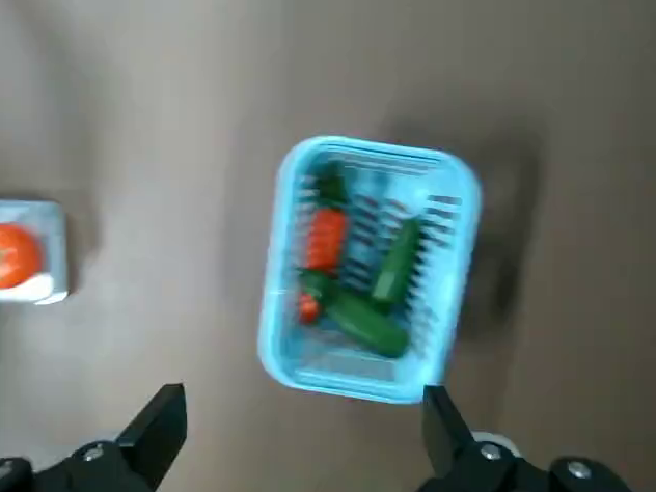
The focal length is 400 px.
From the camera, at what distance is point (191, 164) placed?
0.567 m

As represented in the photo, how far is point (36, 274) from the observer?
55.1 centimetres

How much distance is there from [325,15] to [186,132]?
0.245 m

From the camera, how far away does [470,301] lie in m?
0.578

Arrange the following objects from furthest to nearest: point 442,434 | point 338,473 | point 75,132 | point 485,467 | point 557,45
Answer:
1. point 338,473
2. point 75,132
3. point 557,45
4. point 442,434
5. point 485,467

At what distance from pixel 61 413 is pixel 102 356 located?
12.3 centimetres

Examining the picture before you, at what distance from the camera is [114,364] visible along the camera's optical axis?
61.9 centimetres

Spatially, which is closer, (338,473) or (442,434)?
(442,434)

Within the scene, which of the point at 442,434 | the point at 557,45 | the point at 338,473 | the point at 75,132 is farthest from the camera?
the point at 338,473

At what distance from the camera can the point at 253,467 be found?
0.634 metres

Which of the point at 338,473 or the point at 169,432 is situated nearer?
the point at 169,432

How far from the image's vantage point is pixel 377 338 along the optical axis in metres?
0.509

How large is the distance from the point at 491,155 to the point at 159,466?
542 mm

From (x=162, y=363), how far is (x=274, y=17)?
52.6cm

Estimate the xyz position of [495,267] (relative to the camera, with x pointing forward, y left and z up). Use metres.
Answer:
(0.569, -0.238, -0.030)

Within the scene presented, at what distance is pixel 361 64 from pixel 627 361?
57.1 centimetres

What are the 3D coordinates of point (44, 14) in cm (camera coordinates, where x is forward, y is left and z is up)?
(54.5, 38.5, 31.5)

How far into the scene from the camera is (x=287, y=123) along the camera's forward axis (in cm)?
55.2

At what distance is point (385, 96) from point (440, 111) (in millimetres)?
77

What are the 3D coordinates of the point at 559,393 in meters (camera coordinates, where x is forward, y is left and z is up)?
(0.593, -0.346, -0.221)

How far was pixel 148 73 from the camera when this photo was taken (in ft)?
1.807

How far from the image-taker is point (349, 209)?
56.4 cm
